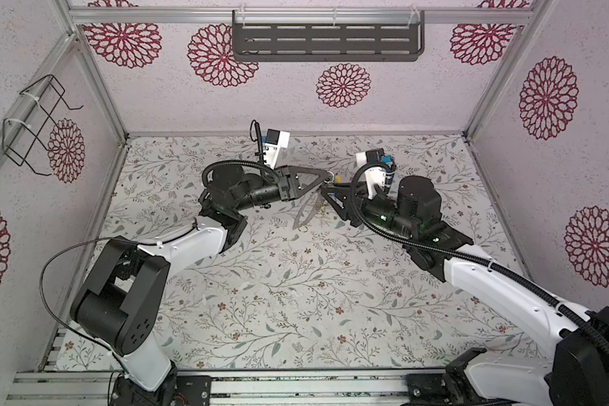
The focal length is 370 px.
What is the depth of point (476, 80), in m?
1.133
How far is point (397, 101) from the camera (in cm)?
119.4
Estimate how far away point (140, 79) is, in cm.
111.3
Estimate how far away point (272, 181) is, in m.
0.710
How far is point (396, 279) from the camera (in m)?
0.918
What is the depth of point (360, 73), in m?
1.114
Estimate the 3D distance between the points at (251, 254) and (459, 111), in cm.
83.2
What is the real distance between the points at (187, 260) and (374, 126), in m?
0.895
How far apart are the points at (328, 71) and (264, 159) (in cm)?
49.7
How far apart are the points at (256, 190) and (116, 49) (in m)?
0.652
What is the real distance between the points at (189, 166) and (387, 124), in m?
0.681
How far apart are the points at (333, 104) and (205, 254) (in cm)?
74.4
